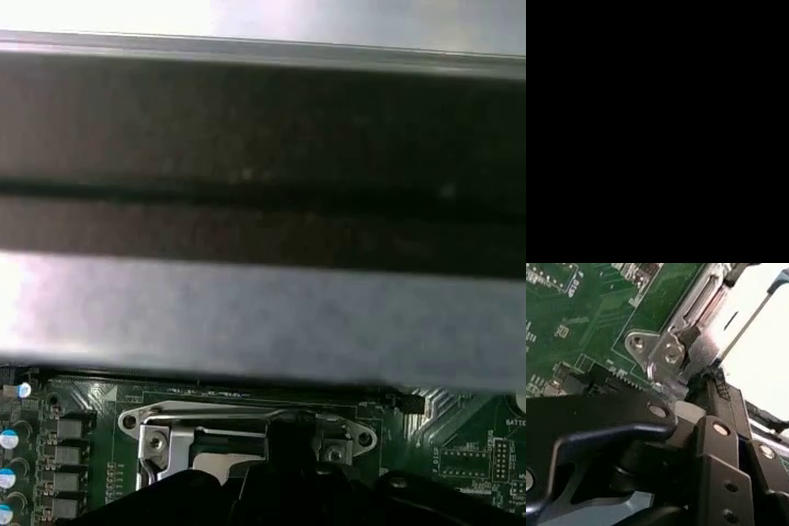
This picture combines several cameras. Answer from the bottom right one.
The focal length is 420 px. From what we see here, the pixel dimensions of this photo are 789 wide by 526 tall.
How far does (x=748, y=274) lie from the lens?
14.1 centimetres

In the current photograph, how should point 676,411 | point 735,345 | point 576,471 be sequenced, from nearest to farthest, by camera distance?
point 576,471, point 676,411, point 735,345

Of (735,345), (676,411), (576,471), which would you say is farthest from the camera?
(735,345)

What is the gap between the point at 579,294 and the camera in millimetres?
155

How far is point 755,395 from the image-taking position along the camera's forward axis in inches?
6.34

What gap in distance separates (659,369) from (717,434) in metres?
0.052

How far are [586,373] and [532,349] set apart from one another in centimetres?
2.2

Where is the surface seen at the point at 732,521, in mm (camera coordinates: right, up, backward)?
(15, -26, -83)

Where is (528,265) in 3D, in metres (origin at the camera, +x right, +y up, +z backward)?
(-0.044, 0.044, -0.152)

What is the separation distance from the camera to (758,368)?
0.156 meters

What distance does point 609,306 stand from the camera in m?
0.157

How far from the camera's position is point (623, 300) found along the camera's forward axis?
15.6cm

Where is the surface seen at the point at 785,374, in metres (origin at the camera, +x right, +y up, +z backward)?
(0.048, 0.007, -0.156)

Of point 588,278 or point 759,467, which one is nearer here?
point 759,467

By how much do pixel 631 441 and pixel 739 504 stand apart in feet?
0.107

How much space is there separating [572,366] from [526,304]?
28 mm

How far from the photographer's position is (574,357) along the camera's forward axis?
0.548 feet

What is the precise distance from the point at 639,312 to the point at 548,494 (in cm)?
9.5

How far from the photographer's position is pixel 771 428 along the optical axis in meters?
0.171

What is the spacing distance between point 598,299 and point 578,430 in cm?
7.5

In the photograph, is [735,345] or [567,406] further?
[735,345]

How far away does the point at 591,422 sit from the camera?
0.099 m

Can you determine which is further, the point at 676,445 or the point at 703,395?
the point at 703,395
